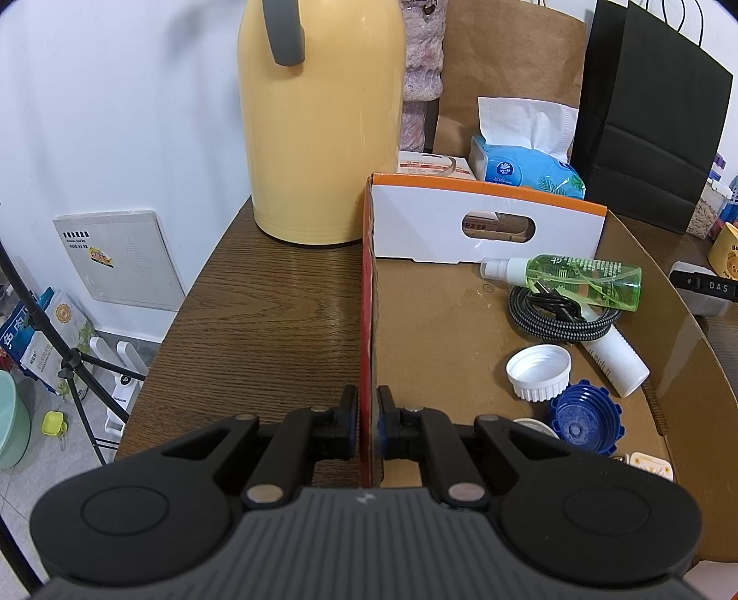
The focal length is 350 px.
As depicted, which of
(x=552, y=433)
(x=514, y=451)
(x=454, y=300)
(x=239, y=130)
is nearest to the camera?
(x=514, y=451)

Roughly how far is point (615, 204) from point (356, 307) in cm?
43.5

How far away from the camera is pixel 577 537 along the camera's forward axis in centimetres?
4.1

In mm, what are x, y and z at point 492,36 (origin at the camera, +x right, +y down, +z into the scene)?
(163, -357, 323)

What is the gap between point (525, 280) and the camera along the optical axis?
0.236 metres

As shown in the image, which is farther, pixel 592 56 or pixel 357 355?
pixel 592 56

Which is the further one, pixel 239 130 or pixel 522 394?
pixel 239 130

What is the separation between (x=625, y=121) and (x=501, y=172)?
0.227 meters

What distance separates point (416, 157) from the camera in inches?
15.57

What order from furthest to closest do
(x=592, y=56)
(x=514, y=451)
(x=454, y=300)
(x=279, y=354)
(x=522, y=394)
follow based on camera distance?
(x=592, y=56) > (x=454, y=300) > (x=279, y=354) > (x=522, y=394) > (x=514, y=451)

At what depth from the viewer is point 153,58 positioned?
391 millimetres

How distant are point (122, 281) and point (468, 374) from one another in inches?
37.30

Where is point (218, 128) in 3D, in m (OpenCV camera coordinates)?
(-0.262, -0.317, 0.503)

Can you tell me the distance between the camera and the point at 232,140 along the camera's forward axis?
20.54 inches

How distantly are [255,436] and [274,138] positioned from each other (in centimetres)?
22.0

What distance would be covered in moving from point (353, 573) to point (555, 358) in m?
0.196

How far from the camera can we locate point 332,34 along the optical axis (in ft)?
0.560

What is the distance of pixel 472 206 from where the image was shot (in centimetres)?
25.4

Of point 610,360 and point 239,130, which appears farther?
point 239,130

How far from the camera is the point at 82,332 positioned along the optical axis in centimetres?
91.3

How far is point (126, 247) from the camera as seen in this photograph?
2.280 feet

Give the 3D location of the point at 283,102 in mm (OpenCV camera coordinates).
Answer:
(-59, -145, 205)

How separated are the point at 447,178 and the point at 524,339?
0.132 m
